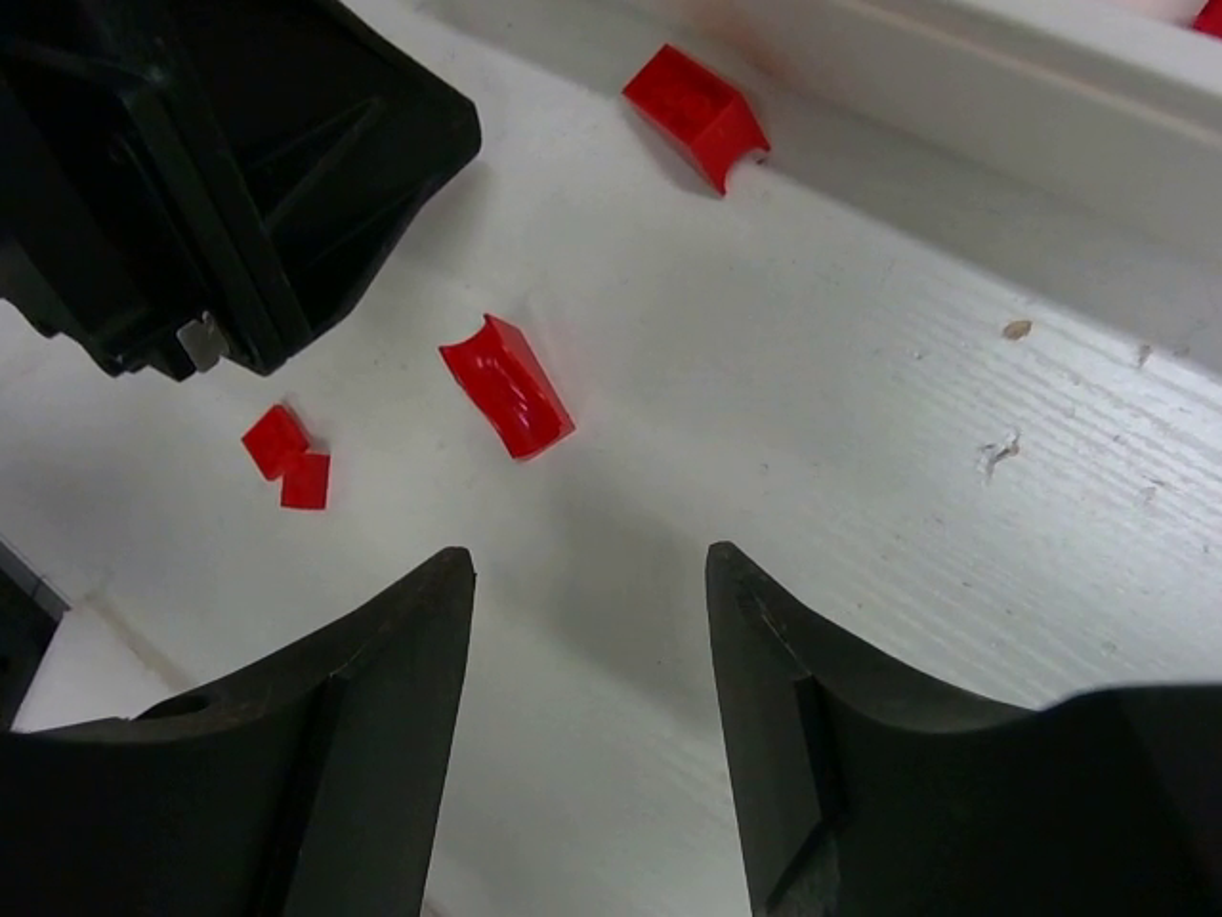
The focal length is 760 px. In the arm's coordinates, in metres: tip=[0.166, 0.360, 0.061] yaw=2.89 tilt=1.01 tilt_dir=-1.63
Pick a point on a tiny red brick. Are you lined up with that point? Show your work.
Tiny red brick: pixel (308, 478)
Spot straight below the gripper: (640, 557)
Error right in the image ≈ -0.094 m
Error up in the image ≈ 0.022 m
Image right, in the arm's axes = (cos(yaw), sin(yaw)) = (cos(2.89), sin(2.89)) = (-0.969, 0.249)
Image up, in the arm's axes = (-sin(yaw), cos(yaw)) = (-0.249, -0.969)
Move = error right × image right + error up × image up = -0.094 × (-0.969, 0.249) + 0.022 × (-0.249, -0.969) = (0.086, -0.045) m
New position = tip + move = (0.166, 0.360) + (0.086, -0.045) = (0.252, 0.315) m
Length of the move = √(0.086² + (-0.045)²) = 0.097 m
Lined up (within 0.02 m)? 0.097 ≥ 0.02, so no
